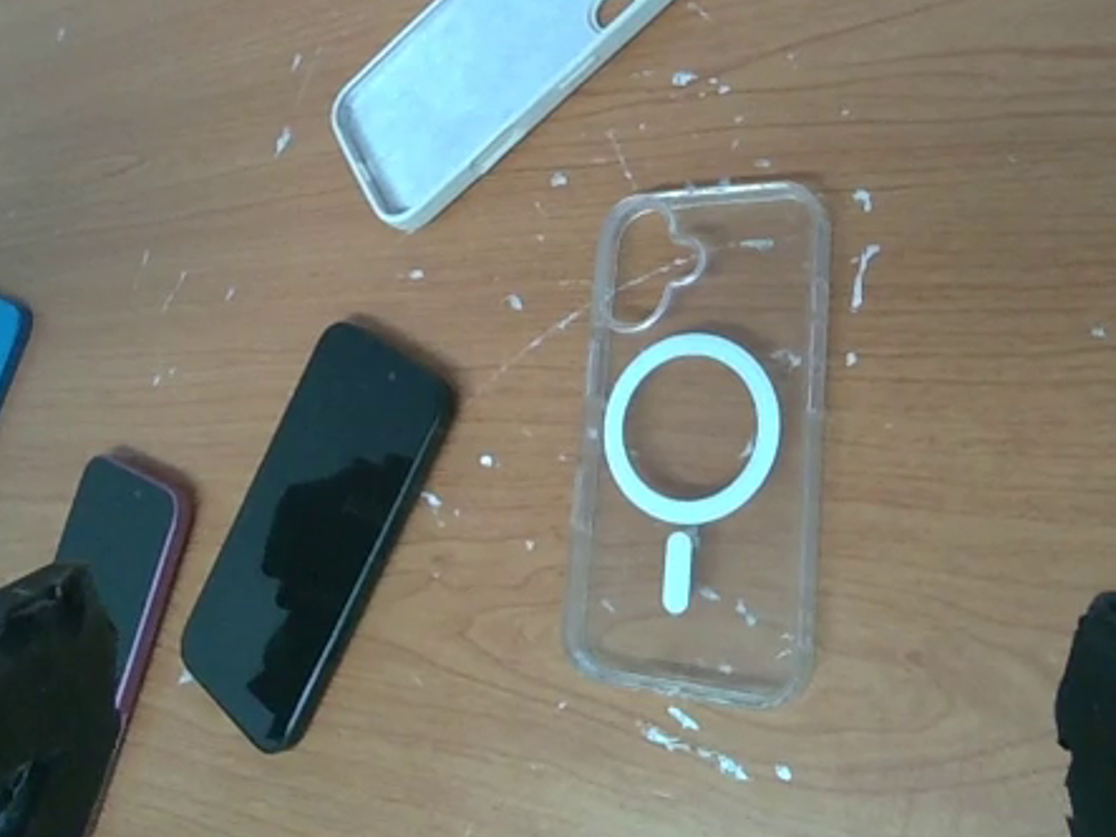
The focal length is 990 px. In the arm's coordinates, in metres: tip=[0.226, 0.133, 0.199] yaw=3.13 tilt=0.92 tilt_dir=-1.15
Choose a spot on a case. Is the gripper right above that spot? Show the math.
Case: pixel (706, 379)
Spot straight below the gripper: (963, 612)
Offset right in the image ≈ -0.067 m
Offset up in the image ≈ 0.070 m
Image right, in the arm's axes = (cos(yaw), sin(yaw)) = (cos(3.13), sin(3.13)) = (-1.000, 0.012)
Image up, in the arm's axes = (-sin(yaw), cos(yaw)) = (-0.012, -1.000)
Move = offset right × image right + offset up × image up = -0.067 × (-1.000, 0.012) + 0.070 × (-0.012, -1.000) = (0.066, -0.071) m
New position = tip + move = (0.226, 0.133) + (0.066, -0.071) = (0.292, 0.062) m
Length of the move = √(0.066² + (-0.071)²) = 0.097 m
Lined up (within 0.02 m)? 0.097 ≥ 0.02, so no
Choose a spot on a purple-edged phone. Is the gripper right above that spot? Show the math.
Purple-edged phone: pixel (129, 523)
Spot straight below the gripper: (963, 612)
Offset right in the image ≈ -0.322 m
Offset up in the image ≈ 0.038 m
Image right, in the arm's axes = (cos(yaw), sin(yaw)) = (cos(3.13), sin(3.13)) = (-1.000, 0.012)
Image up, in the arm's axes = (-sin(yaw), cos(yaw)) = (-0.012, -1.000)
Move = offset right × image right + offset up × image up = -0.322 × (-1.000, 0.012) + 0.038 × (-0.012, -1.000) = (0.322, -0.042) m
New position = tip + move = (0.226, 0.133) + (0.322, -0.042) = (0.548, 0.091) m
Length of the move = √(0.322² + (-0.042)²) = 0.325 m
Lined up (within 0.02 m)? 0.325 ≥ 0.02, so no
